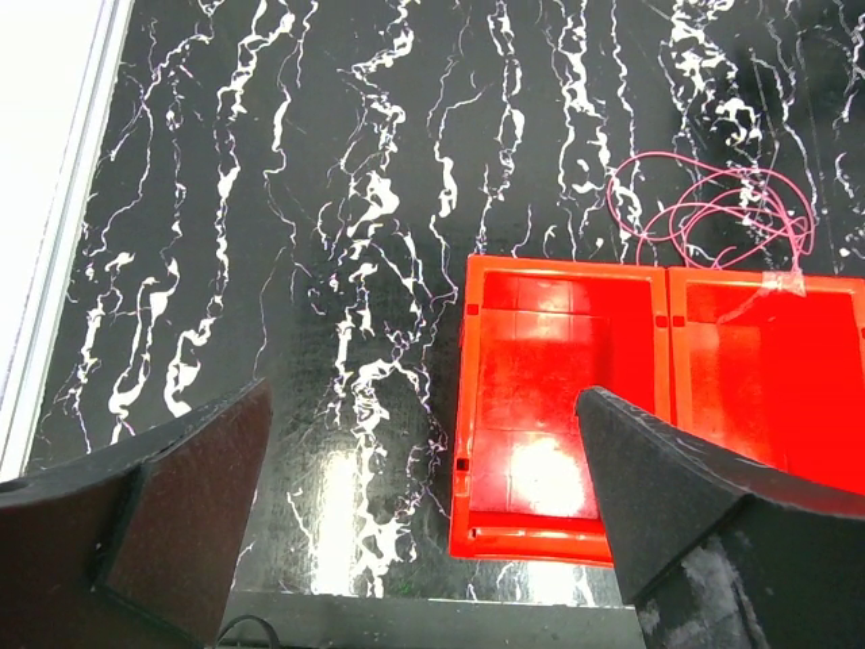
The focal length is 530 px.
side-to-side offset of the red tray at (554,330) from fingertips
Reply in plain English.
I need to move sideways to line up with the red tray at (554,330), and the move is 8.9 cm to the right.
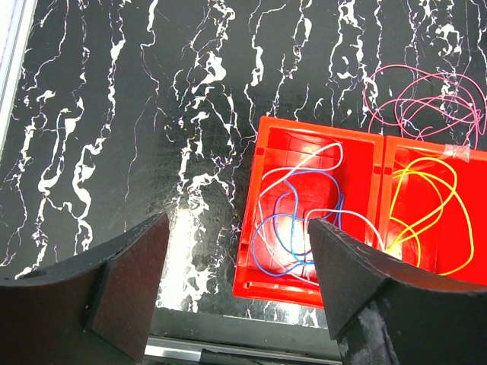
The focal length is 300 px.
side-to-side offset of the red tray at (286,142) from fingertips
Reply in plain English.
I need to move sideways to line up with the red tray at (286,142), and the move is 4.6 cm to the right.
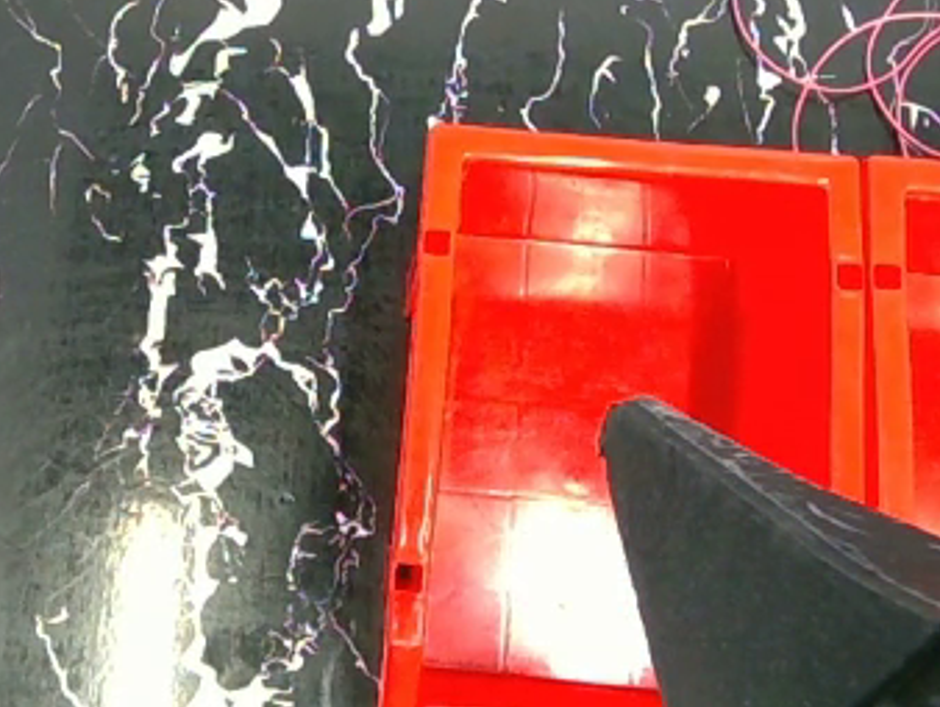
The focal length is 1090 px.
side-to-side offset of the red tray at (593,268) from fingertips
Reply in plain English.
I need to move sideways to line up with the red tray at (593,268), and the move is 9.8 cm to the right.
